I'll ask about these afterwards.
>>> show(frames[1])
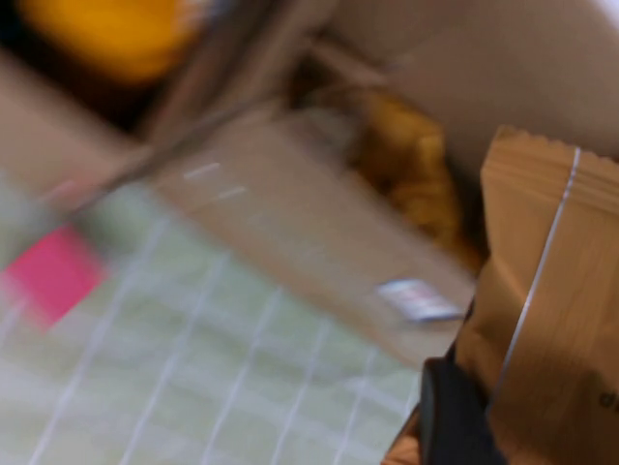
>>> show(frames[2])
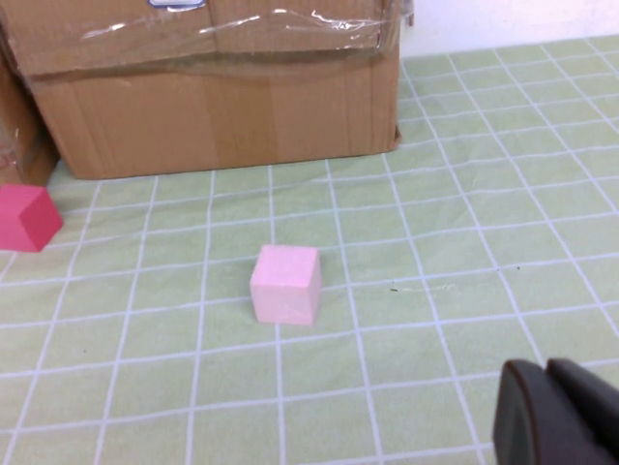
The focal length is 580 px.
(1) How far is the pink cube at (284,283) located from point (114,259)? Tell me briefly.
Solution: Somewhere around 14 cm.
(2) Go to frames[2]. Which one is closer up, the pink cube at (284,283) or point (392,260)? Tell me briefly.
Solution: Closer: the pink cube at (284,283)
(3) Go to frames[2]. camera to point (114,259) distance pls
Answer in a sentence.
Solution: The camera is 41 cm from point (114,259).
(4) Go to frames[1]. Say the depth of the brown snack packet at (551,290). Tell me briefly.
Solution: 11 cm or so.
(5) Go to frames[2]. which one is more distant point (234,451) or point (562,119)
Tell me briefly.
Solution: point (562,119)
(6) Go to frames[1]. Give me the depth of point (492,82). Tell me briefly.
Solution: Estimated at 36 cm.
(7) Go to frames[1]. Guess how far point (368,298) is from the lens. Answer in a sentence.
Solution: That's 33 cm.
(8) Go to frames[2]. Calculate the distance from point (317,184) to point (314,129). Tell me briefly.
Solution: Around 4 cm, point to point.
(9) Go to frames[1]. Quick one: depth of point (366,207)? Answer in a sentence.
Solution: It's about 26 cm away.
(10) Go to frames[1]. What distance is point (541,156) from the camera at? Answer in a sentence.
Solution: I'd say 11 cm.
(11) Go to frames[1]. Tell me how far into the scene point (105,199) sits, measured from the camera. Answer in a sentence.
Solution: The camera is 37 cm from point (105,199).
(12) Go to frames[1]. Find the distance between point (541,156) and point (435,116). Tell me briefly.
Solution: About 31 cm, straight-line.
